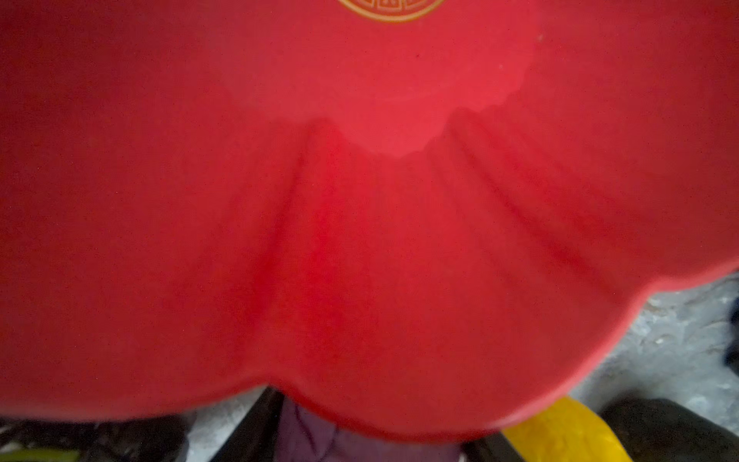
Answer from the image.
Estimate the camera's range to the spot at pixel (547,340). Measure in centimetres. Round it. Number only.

6

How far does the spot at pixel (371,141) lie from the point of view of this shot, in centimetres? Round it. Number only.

9

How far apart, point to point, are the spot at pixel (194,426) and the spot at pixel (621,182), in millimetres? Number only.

165

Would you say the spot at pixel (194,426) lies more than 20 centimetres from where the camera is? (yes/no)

No

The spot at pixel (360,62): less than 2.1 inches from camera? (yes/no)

No

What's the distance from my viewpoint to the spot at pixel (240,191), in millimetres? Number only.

69

